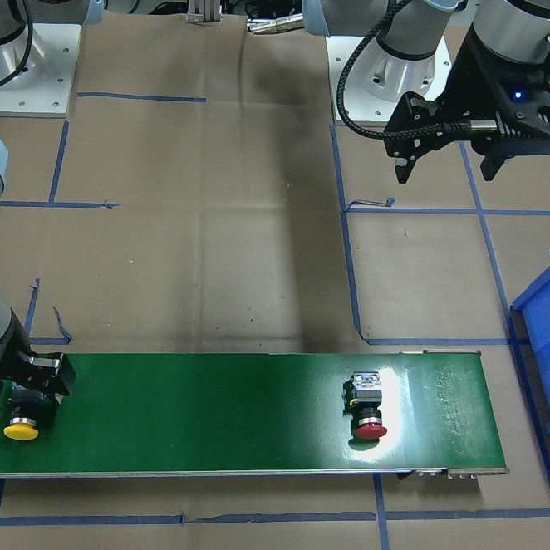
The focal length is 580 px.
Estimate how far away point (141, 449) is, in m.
0.71
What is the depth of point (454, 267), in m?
0.94
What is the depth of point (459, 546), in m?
0.74
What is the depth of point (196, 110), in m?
1.08
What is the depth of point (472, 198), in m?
1.01
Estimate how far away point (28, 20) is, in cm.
95.9
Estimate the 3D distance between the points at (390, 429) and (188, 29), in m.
0.86
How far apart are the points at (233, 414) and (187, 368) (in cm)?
8.4
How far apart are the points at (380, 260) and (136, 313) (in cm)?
39.8
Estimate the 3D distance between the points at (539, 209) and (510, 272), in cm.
14.2
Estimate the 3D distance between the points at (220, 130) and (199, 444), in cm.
57.4
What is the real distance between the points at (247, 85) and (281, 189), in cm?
25.2
